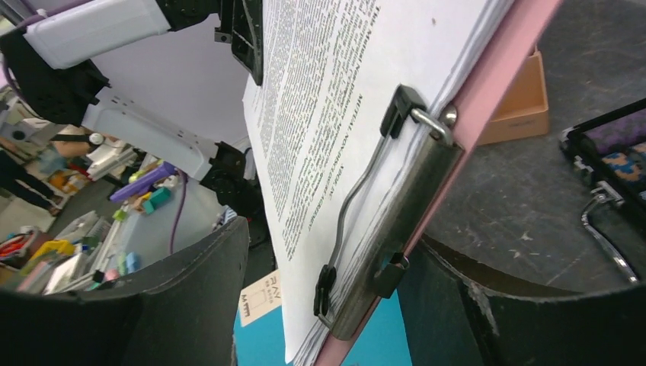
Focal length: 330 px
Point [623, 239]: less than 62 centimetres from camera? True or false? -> True.
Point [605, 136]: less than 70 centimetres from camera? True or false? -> True.
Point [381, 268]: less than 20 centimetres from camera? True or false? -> True.
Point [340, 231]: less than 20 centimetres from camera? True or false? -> True.
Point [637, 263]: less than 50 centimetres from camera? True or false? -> True.
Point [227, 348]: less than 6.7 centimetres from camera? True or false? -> False.
